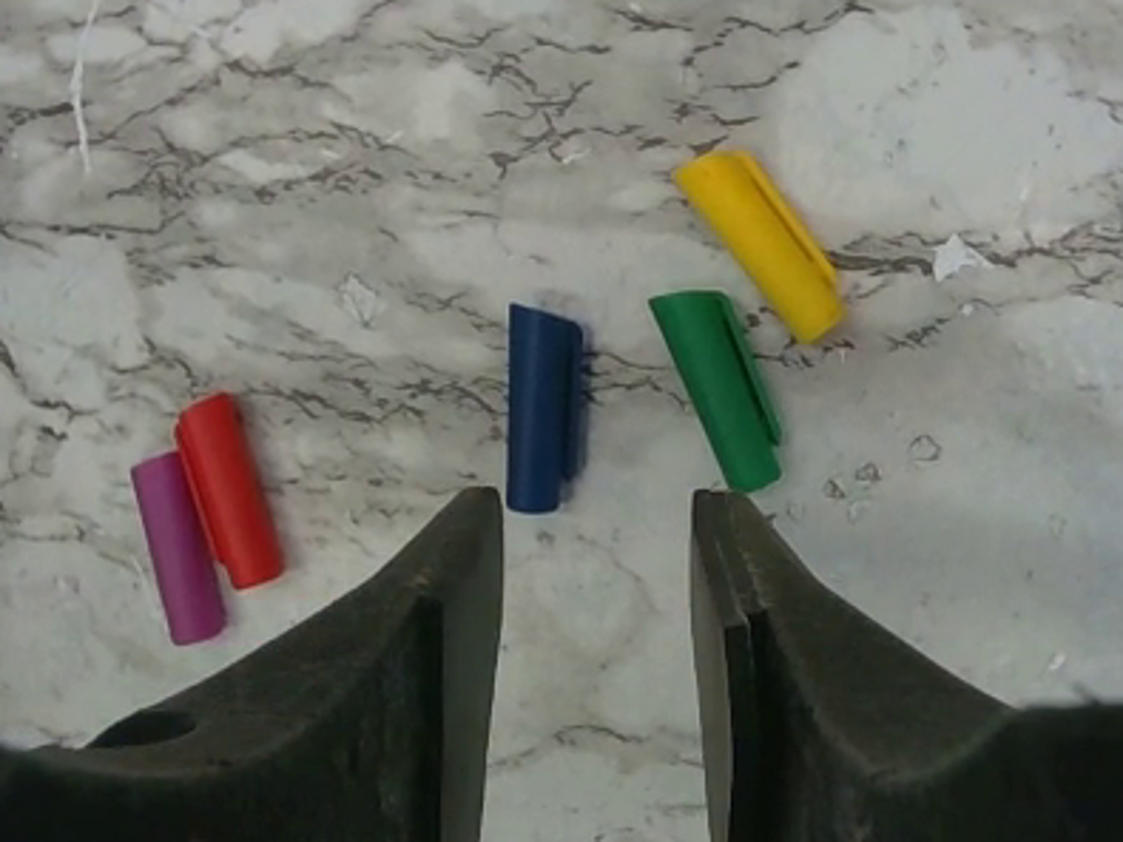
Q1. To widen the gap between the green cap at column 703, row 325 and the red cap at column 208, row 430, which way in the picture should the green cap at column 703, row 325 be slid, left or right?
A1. right

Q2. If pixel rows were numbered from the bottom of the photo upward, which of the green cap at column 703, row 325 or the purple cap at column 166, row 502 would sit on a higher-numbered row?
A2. the green cap

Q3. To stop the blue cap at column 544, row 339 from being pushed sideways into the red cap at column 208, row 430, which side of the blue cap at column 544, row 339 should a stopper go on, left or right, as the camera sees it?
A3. left

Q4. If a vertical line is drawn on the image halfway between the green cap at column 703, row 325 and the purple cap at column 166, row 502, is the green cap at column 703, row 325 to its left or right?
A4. right

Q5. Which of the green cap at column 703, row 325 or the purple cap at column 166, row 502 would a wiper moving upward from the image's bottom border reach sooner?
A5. the purple cap

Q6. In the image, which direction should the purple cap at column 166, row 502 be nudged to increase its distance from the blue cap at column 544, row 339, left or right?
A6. left

